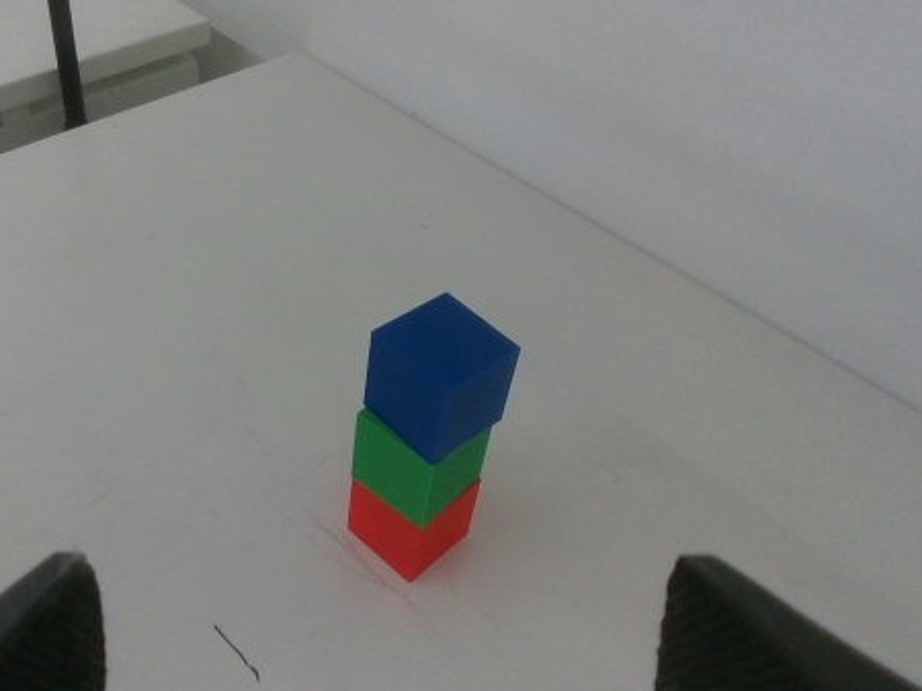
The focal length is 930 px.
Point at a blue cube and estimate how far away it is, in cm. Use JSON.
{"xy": [441, 370], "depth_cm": 41.8}
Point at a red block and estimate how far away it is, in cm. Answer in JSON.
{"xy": [408, 546], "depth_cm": 49.8}
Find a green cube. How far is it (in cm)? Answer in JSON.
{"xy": [416, 484], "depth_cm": 46.0}
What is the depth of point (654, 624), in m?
0.511
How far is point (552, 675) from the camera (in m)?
0.485
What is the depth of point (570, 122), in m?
0.736
